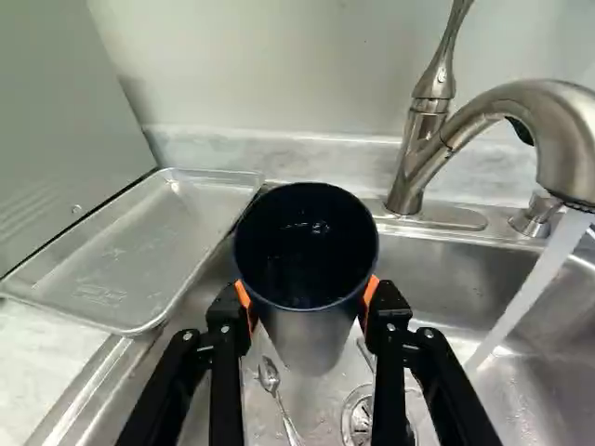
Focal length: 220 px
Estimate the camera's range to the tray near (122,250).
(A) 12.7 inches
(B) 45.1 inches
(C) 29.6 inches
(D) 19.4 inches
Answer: (A)
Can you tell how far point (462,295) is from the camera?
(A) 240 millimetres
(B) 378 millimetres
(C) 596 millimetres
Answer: (B)
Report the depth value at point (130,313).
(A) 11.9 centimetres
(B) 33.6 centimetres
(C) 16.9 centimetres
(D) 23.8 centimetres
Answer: (D)
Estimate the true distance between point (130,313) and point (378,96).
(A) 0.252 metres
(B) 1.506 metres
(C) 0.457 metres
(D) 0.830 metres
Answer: (C)
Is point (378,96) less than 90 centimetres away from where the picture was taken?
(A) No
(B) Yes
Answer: (B)
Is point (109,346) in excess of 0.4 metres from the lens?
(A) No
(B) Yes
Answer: (A)
